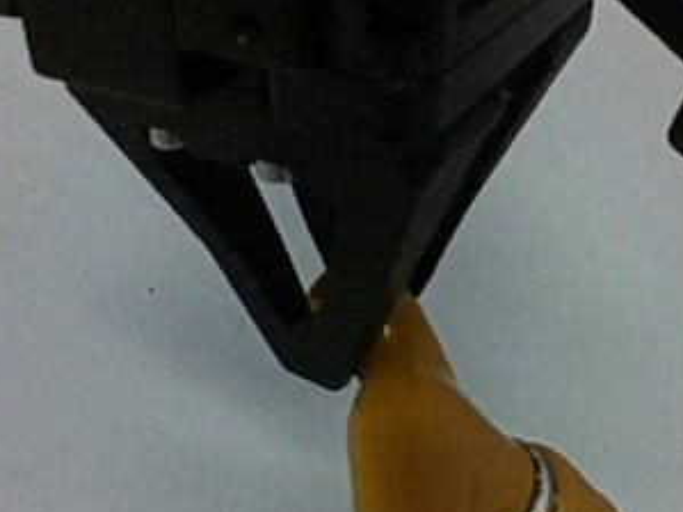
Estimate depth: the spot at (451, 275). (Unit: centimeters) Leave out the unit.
38.9
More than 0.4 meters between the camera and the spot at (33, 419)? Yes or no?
No.
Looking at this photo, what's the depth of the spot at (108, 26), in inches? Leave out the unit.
3.2
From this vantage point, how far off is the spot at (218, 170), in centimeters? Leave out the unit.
13.7
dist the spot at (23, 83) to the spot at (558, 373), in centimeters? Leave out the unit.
29.9
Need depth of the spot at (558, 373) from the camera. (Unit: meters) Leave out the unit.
0.406
